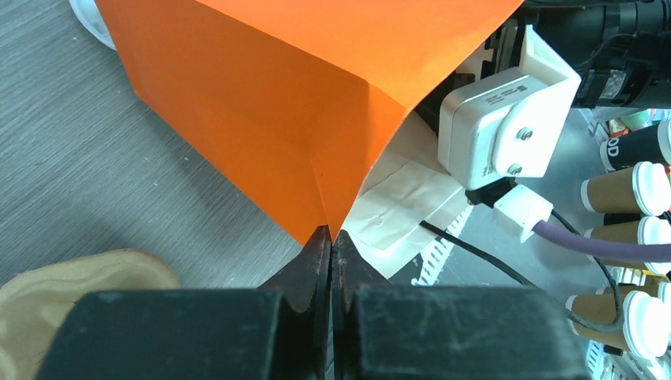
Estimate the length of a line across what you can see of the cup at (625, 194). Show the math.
True size: about 7.4 cm
Edge pixels: (625, 169), (625, 213)
Apparent size = 213 - 169 = 44 px
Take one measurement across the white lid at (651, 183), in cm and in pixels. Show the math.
True size: about 8.6 cm
Edge pixels: (651, 163), (651, 215)
Apparent size = 215 - 163 = 52 px
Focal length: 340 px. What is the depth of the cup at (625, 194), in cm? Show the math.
Distance from the camera = focal length * true size / apparent size = 340 * 7.4 / 44 = 57.2 cm
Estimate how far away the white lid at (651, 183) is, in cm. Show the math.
Distance from the camera = focal length * true size / apparent size = 340 * 8.6 / 52 = 56.2 cm
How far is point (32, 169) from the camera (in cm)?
25.8
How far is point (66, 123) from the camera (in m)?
0.272
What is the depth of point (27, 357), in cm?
19.9
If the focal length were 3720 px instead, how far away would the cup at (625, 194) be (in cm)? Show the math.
Distance from the camera = focal length * true size / apparent size = 3720 * 7.4 / 44 = 625.6 cm
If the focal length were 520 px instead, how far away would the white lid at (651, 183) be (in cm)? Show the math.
Distance from the camera = focal length * true size / apparent size = 520 * 8.6 / 52 = 86.0 cm
